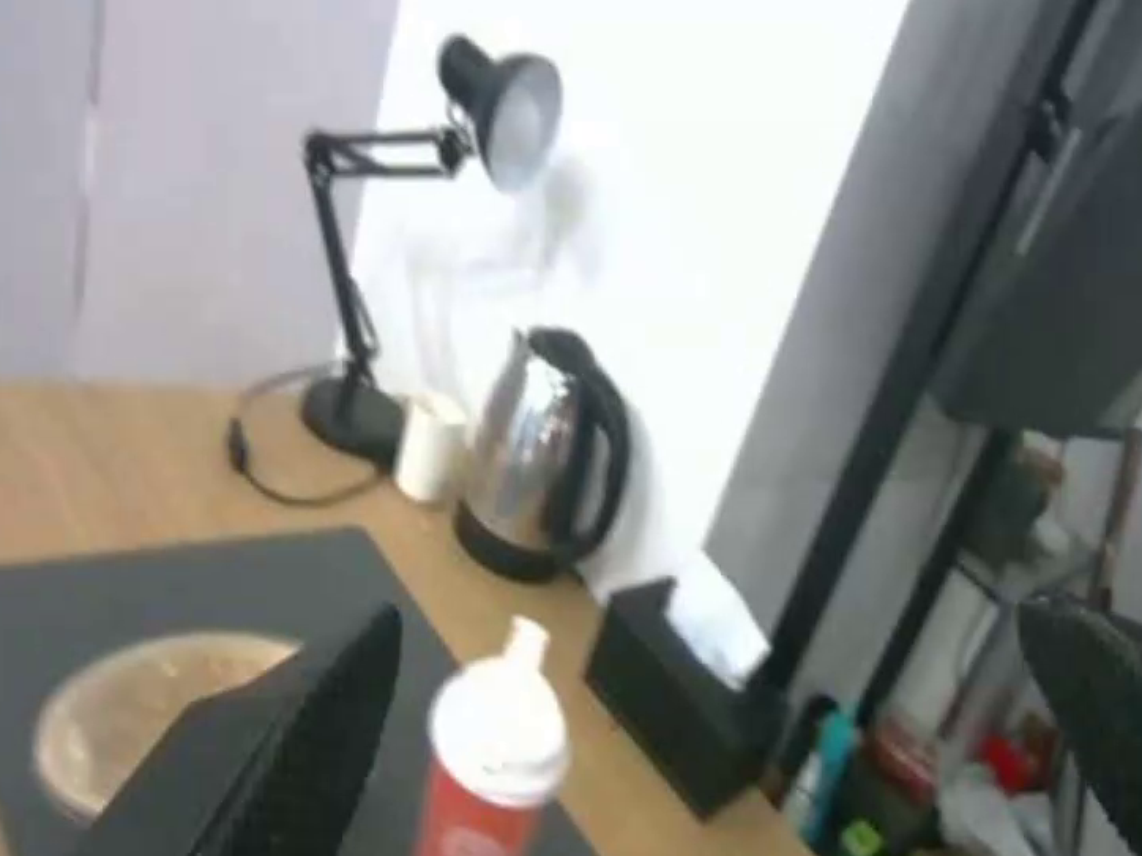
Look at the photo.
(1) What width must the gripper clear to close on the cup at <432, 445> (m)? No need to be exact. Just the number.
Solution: 0.08
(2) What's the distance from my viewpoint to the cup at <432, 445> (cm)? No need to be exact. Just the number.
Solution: 100
